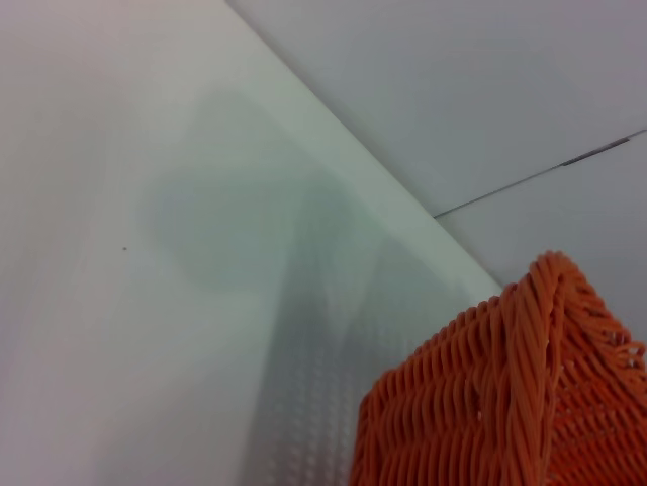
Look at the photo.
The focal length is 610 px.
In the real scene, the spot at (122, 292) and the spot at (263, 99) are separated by sixteen centimetres, point to point.
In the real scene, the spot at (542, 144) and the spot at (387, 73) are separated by twelve centimetres, point to point.
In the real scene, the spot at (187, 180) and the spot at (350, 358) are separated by thirteen centimetres, point to point.
